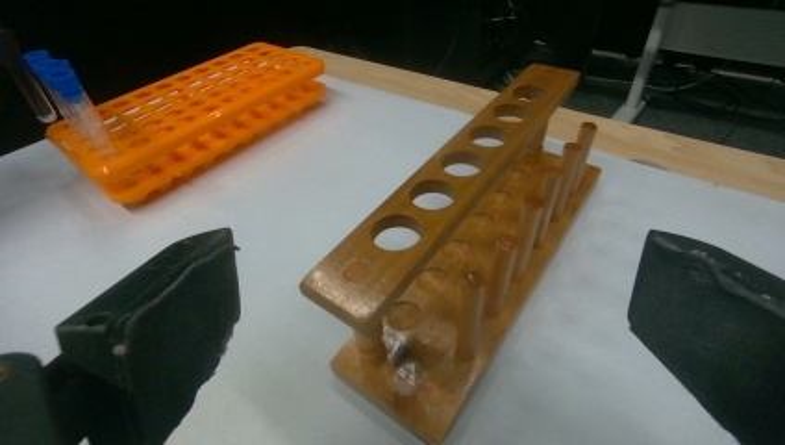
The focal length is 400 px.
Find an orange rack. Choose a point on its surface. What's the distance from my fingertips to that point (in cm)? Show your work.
Where the fingertips would meet: pixel (423, 245), depth ≈ 11.2 cm
Orange rack: pixel (184, 121), depth ≈ 35.9 cm
Forward = object depth - fingertip depth = 35.9 - 11.2 = 24.7 cm
Right of the fingertips ≈ -19.5 cm
Down from the fingertips ≈ -9.7 cm
Straight-line distance = sqrt(forward^2 + right^2 + down^2) = sqrt(24.7^2 + (-19.5)^2 + (-9.7)^2) = 32.9 cm
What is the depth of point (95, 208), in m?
0.350
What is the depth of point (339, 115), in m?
0.436
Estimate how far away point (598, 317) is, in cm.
23.3
